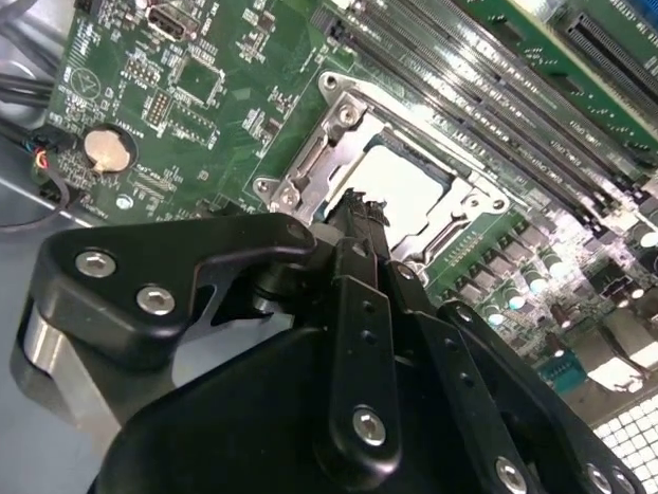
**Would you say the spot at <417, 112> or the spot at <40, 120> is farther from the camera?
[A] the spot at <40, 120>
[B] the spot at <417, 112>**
A

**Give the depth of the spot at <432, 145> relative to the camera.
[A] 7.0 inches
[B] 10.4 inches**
A

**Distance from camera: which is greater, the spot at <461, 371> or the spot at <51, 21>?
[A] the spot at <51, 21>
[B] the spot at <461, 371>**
A

